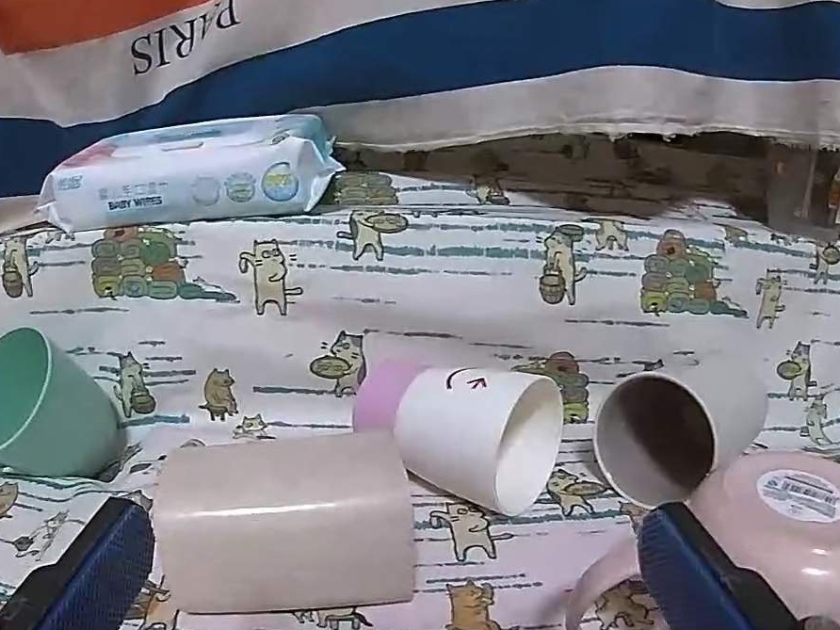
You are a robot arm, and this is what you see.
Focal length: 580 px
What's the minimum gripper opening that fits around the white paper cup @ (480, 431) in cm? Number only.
6.8
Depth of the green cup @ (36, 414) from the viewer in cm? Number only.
29.5
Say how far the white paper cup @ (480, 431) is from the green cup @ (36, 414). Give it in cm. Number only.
25.5
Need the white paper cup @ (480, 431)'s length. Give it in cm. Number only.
12.5
